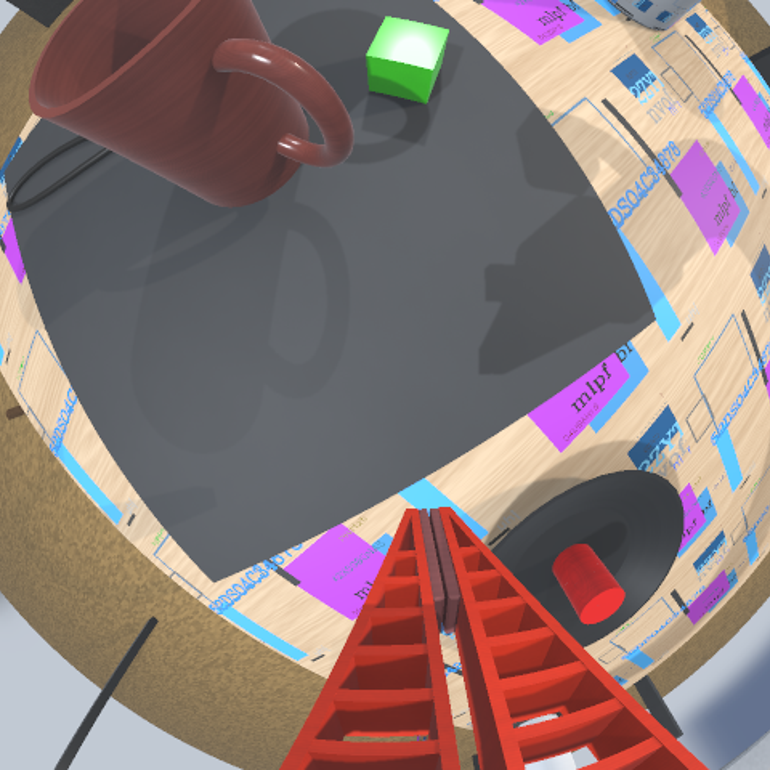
Operator question: how far should I jog the arm left/right and up/down to center on the plate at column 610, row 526? (Unit: millimetres) Roughly is fine. right 134; down 73
If I want the jaws centered on the mug vertically in the wrist view, how far up or down do I go? (Unit: millimetres) Roughly is fine. up 120
What side-to-side motion aligns the claw with the cube? (Unit: millimetres) Roughly is fine. left 2
Along the approach axis only, how far from the fingertips to the cube? (Unit: millimetres) Roughly is fine. Number only. 55
Work out how far the gripper fingertips are from the cylinder at column 587, row 584. (Unit: millimetres) Roughly is fine. Number only. 141
From where this photo was taken, how far away is the plate? (Unit: millimetres) Roughly is fine. Number only. 187
gripper to the mug: go left or go right? left
In the camera on the hand, the cube is how much up or down from the gripper center line? (Unit: millimetres) Roughly is fine. up 174
